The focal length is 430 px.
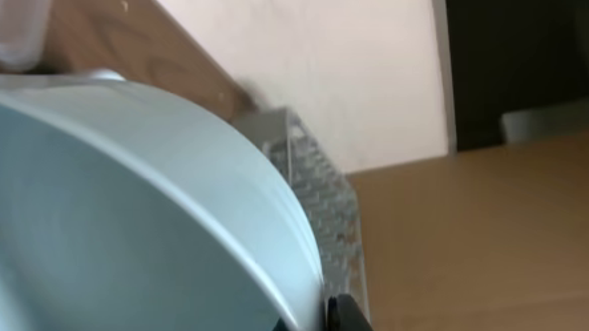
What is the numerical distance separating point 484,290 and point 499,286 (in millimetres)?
37

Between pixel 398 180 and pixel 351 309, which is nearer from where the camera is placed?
pixel 351 309

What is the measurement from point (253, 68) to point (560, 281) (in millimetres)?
877

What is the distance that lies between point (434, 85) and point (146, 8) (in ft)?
1.834

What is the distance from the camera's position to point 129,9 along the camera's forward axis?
52.5cm

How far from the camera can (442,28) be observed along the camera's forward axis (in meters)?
0.687

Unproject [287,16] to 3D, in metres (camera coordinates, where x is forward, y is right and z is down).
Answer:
(0.625, -0.009, -0.215)

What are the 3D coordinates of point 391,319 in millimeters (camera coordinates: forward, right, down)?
(1099, 251, 398)

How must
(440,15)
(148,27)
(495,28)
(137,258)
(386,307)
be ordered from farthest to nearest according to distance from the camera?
1. (386,307)
2. (495,28)
3. (440,15)
4. (148,27)
5. (137,258)

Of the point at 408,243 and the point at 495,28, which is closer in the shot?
the point at 495,28

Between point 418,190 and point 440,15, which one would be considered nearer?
point 440,15

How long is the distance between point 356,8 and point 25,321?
58.8 centimetres

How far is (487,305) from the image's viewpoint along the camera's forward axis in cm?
103.8

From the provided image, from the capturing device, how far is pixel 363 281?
1.096 m

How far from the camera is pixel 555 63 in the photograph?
944 mm

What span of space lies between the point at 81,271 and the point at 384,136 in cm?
96.9

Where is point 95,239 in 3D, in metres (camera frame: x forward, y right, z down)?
(0.127, -0.057, 0.021)

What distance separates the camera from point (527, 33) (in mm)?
833

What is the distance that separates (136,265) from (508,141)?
122.8 centimetres

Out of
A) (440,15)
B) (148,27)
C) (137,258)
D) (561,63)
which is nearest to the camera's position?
(137,258)

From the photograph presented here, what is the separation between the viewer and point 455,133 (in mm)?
1094

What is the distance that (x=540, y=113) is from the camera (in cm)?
116.7

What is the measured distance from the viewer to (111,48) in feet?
1.582
